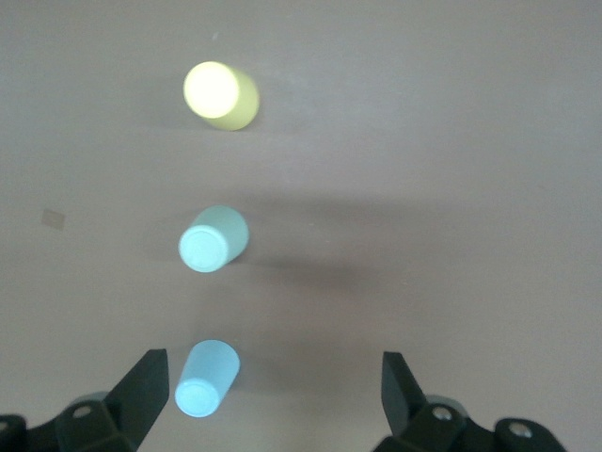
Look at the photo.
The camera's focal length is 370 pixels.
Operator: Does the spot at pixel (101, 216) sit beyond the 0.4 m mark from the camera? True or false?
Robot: True.
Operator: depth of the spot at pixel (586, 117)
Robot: Around 0.450 m.
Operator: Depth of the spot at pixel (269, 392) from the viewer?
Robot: Maybe 0.546 m.
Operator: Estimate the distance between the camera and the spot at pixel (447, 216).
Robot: The depth is 0.481 m.
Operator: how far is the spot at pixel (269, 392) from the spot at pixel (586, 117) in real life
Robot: Estimated: 0.567 m.
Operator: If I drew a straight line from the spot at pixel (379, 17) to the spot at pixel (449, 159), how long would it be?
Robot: They're about 0.193 m apart.
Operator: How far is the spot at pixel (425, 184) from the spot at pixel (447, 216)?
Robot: Roughly 0.053 m.
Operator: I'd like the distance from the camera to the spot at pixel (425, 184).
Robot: Somewhere near 0.472 m.
